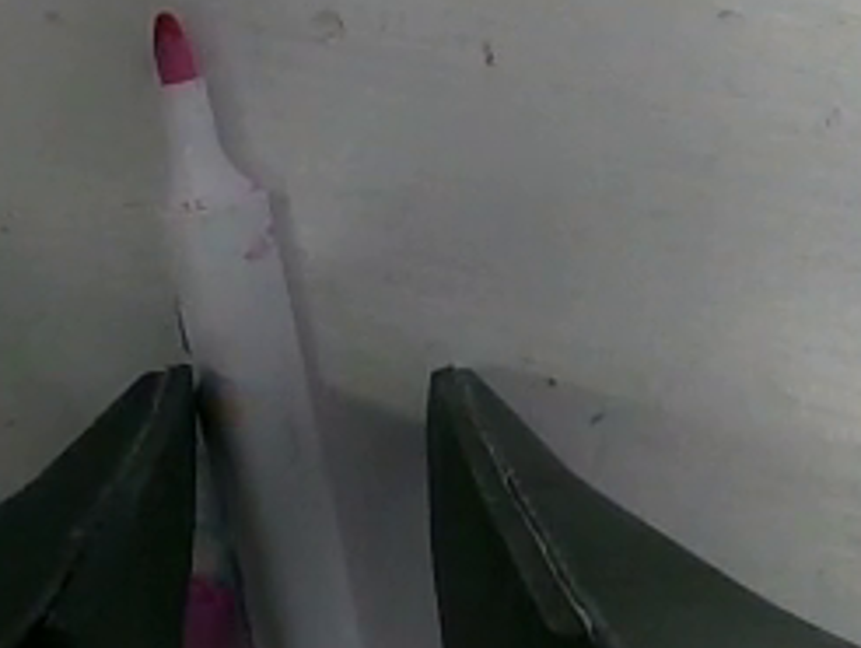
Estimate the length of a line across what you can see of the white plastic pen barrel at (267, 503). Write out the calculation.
Real span ≈ 1.1 cm
Edges: (230, 511), (330, 490)
Apparent span = sqrt((330 - 230)^2 + (511 - 490)^2) = 102 px
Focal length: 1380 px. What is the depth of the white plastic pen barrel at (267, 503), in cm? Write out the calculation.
Depth = focal length * real span / apparent span = 1380 * 1.1 / 102 = 14.9 cm
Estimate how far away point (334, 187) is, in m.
0.151
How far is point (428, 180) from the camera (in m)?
0.149
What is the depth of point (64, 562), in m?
0.090
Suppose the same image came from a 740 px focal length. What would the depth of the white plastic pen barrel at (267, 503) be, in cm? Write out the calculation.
Depth = focal length * real span / apparent span = 740 * 1.1 / 102 = 8.0 cm
